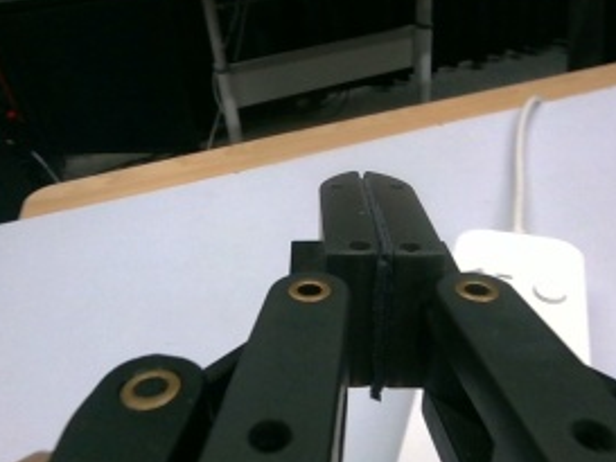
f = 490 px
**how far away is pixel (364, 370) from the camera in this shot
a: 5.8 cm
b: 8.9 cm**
b

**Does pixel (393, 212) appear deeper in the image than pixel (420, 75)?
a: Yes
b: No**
b

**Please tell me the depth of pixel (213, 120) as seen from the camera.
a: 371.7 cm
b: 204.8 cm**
b

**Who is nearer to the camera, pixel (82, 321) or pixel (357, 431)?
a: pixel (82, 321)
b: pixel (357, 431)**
b

